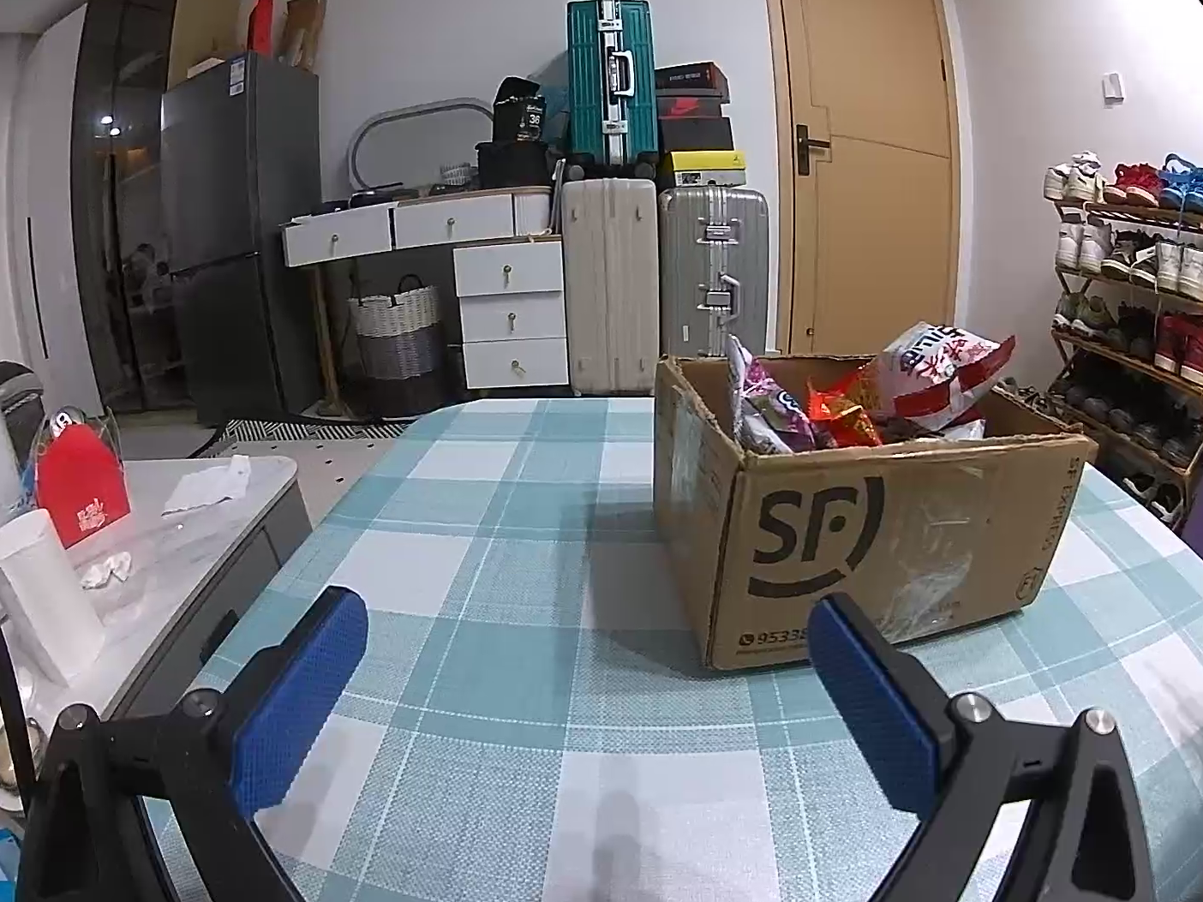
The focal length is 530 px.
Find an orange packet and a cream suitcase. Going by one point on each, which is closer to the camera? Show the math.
Orange packet: pixel (846, 417), depth ≈ 27.0 cm
Cream suitcase: pixel (610, 280), depth ≈ 194.5 cm
Depths: 27.0 < 194.5
Answer: orange packet
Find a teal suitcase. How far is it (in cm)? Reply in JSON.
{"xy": [610, 79], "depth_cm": 166.3}
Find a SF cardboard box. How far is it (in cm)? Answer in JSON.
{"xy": [867, 520], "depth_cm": 21.5}
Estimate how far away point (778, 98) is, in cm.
216.7
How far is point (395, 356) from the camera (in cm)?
204.8
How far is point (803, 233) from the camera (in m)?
2.46
